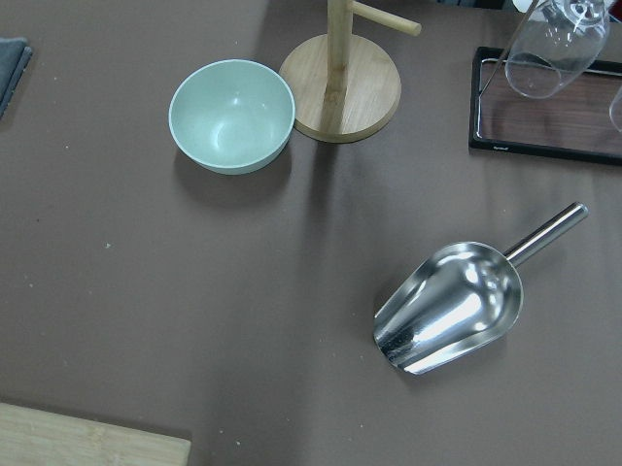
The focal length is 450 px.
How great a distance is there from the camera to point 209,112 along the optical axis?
51.6 centimetres

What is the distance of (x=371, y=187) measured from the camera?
1.655 ft

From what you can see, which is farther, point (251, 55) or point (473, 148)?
point (251, 55)

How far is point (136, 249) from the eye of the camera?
0.49m

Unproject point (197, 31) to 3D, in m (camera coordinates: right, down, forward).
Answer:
(-0.148, -0.259, 0.581)

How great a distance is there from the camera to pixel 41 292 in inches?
18.65

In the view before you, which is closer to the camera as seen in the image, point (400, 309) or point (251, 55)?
point (400, 309)

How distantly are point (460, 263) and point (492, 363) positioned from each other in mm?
104

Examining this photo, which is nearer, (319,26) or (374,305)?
(374,305)

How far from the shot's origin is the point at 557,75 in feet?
1.67

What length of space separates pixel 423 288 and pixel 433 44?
32.3 cm

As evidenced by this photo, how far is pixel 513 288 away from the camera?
42.3 centimetres

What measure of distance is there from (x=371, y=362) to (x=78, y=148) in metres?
0.41

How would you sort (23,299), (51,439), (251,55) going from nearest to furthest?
(51,439)
(23,299)
(251,55)

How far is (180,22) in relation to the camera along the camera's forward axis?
23.09 inches

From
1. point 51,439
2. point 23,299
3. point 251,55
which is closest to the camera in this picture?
point 51,439

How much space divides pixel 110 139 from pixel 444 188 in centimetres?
39.3

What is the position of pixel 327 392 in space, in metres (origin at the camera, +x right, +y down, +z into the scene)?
(0.014, 0.156, 0.435)

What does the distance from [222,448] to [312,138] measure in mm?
340

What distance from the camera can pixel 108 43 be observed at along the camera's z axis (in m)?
0.58

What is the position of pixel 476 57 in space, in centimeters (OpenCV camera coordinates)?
(20.2, -21.4, 55.3)

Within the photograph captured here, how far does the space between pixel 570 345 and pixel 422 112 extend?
0.978 ft

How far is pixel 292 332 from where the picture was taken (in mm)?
455
